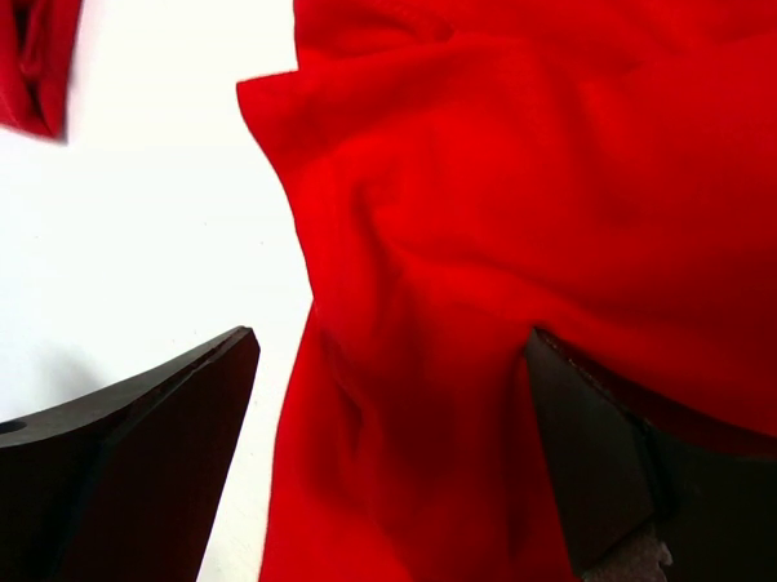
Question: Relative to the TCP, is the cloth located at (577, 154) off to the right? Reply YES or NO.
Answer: YES

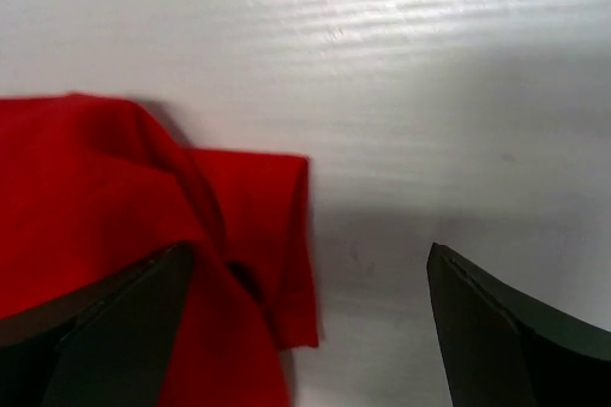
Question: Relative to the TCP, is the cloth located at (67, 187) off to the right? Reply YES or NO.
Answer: NO

